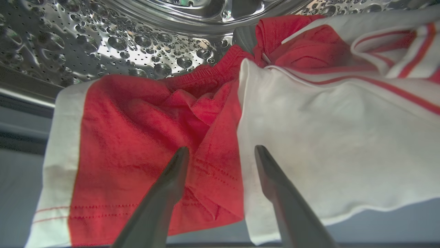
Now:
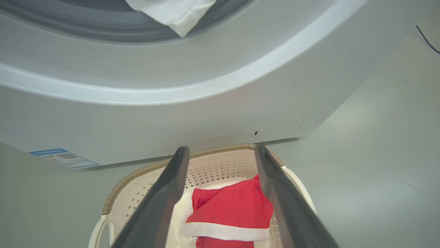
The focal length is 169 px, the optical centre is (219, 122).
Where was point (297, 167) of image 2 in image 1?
out of view
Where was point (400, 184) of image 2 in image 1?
out of view
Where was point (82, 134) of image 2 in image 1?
out of view
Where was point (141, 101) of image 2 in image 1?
out of view
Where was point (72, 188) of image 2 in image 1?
out of view
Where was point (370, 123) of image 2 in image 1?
out of view
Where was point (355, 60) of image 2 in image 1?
out of view
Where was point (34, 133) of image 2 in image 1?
out of view
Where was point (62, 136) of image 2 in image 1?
out of view
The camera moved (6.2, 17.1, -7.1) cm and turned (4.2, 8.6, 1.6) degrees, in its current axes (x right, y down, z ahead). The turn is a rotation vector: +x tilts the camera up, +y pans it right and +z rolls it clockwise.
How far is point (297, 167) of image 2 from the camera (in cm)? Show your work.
Match in image 1: out of view, so can't triangulate
Depth by eye ≈ 38.2 cm
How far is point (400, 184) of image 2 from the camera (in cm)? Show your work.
Match in image 1: out of view, so can't triangulate
Depth by eye ≈ 35.9 cm
